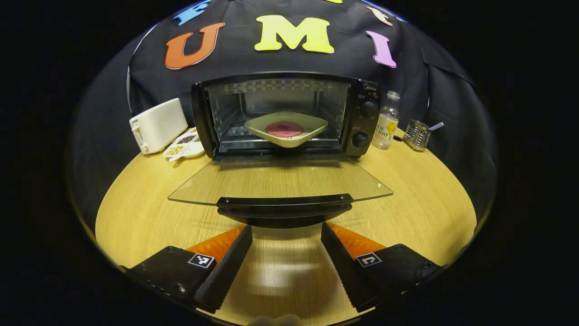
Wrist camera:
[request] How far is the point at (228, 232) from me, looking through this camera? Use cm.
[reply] 12.1 cm
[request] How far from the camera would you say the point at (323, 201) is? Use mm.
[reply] 126 mm
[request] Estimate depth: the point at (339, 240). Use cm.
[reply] 10.4 cm
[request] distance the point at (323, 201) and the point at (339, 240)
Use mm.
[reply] 44 mm
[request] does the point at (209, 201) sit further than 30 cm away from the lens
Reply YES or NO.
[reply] NO
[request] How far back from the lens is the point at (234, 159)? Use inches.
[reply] 10.6 in
